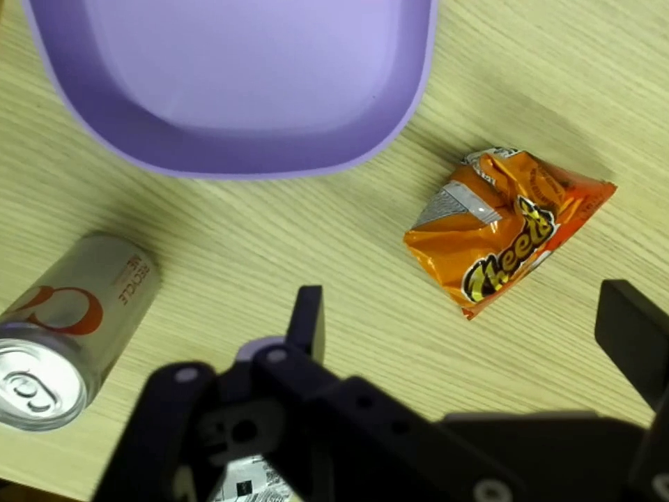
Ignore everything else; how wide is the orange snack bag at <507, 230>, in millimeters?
83 millimeters

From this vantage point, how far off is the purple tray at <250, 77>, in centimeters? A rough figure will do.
27 centimeters

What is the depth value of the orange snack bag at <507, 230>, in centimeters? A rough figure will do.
25 centimeters

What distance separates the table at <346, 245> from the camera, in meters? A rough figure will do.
0.32 meters

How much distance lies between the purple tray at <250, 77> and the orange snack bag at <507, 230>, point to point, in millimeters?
155 millimeters

